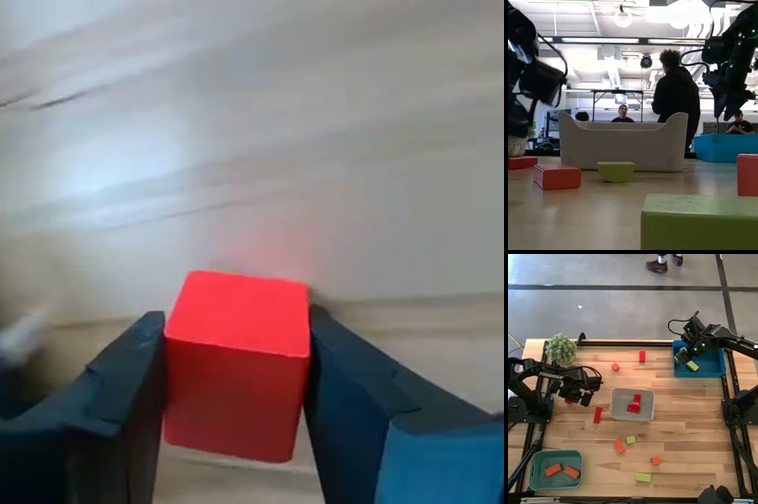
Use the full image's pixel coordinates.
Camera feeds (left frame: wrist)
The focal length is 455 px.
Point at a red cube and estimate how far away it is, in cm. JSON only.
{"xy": [237, 360], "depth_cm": 8.5}
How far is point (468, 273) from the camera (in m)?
0.095
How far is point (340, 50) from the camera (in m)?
0.087
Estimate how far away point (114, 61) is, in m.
0.105
